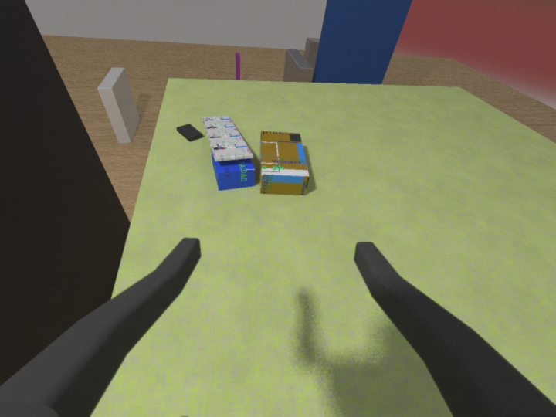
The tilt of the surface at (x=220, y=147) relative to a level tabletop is 12 deg.
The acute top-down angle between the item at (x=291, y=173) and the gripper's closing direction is 86 deg.
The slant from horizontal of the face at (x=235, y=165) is 0 deg.
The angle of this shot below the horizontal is 45 deg.
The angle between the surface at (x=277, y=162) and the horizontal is 0 deg.
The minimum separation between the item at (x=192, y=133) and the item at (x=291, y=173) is 12.1 centimeters.
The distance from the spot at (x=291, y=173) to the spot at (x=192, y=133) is 24.5 centimeters.
